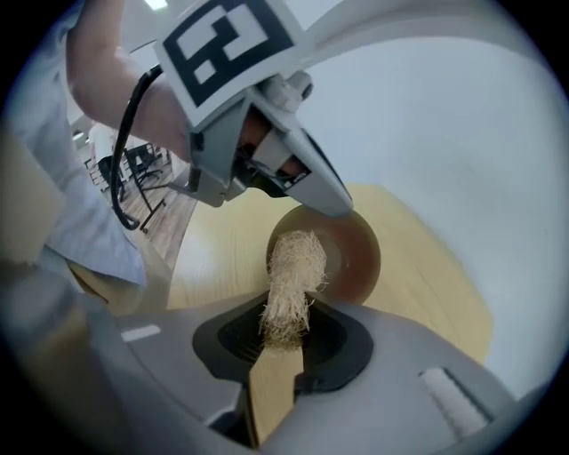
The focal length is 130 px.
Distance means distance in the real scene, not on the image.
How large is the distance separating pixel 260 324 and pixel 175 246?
4.367 feet

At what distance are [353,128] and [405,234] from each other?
0.524 meters

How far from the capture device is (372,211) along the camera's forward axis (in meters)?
0.300

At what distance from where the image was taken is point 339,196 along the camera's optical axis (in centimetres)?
10.4

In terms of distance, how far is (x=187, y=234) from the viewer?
7.91 inches

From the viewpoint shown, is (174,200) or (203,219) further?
(174,200)

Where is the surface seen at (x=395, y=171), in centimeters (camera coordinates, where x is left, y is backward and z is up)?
(-37.8, -36.5, 18.4)

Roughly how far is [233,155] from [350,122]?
2.300ft

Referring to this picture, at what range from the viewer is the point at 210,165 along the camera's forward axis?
0.072m

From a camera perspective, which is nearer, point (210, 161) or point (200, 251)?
point (210, 161)

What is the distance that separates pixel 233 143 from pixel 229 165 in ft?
0.044

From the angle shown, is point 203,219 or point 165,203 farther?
point 165,203

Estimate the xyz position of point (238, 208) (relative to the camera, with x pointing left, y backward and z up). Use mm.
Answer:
(94, -264, 33)

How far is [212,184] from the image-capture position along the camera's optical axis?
0.102 m

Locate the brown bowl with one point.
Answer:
(356,259)

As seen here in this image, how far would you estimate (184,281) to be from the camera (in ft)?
0.477

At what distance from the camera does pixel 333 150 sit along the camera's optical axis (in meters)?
0.662

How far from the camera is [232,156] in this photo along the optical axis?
67 millimetres
